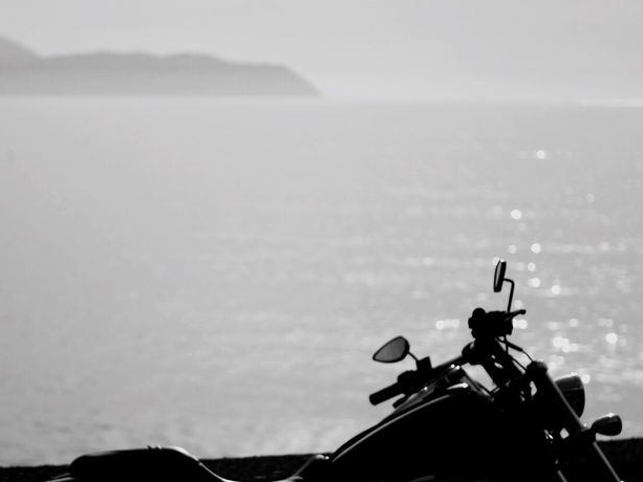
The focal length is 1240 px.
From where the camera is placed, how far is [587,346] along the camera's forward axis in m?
71.5

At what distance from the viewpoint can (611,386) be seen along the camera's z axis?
6254 cm

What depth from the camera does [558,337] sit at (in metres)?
73.0

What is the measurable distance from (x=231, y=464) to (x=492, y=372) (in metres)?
2.39

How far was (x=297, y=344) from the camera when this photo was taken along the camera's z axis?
71209 millimetres

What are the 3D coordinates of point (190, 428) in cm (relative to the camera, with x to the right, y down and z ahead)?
(-575, 822, 5387)

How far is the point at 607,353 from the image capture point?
230 feet

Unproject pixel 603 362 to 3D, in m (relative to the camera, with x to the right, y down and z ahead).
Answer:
(15.26, 6.59, 68.26)

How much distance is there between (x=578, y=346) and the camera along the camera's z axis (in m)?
71.4

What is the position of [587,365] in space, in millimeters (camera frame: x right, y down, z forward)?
(14239, 6680, 67364)

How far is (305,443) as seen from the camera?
50121 millimetres

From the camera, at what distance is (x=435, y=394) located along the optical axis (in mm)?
4955

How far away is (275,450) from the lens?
158 ft
